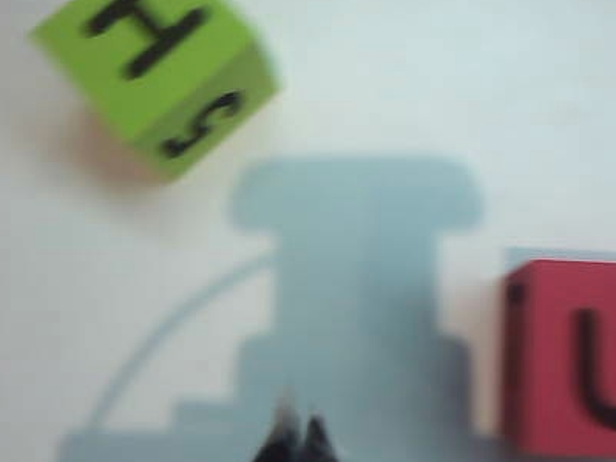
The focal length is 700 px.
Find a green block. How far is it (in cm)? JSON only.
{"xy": [162, 57], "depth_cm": 21.4}
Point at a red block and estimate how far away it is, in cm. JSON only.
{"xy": [609, 340], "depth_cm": 19.0}
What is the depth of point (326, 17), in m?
0.272
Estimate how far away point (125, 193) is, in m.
0.256
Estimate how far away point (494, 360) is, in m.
0.237
